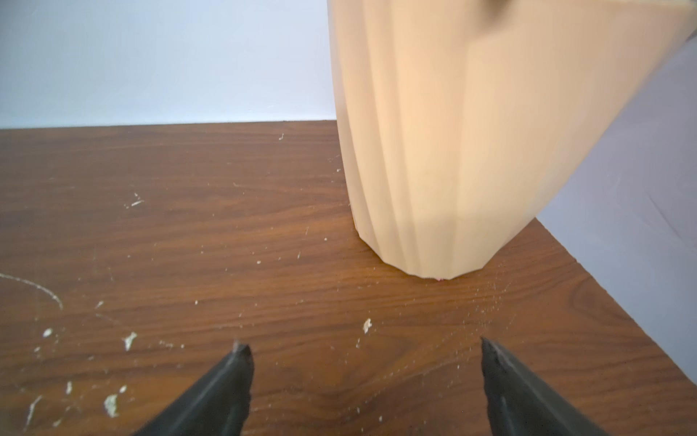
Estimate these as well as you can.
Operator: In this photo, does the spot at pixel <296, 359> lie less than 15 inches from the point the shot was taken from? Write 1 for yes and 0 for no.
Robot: 1
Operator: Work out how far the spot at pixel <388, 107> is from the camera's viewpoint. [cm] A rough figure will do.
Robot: Estimated at 11 centimetres.
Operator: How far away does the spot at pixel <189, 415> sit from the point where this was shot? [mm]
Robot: 71 millimetres.
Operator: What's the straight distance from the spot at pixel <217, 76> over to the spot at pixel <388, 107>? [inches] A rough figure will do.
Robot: It comes to 16 inches.
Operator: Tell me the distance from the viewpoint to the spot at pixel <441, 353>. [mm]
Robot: About 170 millimetres from the camera.
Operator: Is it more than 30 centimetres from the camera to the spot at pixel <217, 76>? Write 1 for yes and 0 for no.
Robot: 1
